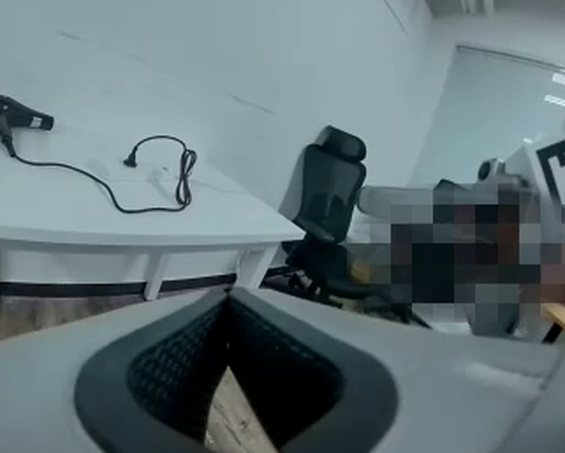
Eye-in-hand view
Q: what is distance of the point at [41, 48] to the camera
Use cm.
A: Looks like 47 cm.
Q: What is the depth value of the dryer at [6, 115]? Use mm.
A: Maybe 412 mm.
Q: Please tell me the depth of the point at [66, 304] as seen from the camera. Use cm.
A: 96 cm.
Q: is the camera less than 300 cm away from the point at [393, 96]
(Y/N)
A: Y
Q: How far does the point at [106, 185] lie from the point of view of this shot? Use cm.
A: Maybe 47 cm.
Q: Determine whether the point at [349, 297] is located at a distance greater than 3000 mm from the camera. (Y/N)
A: N
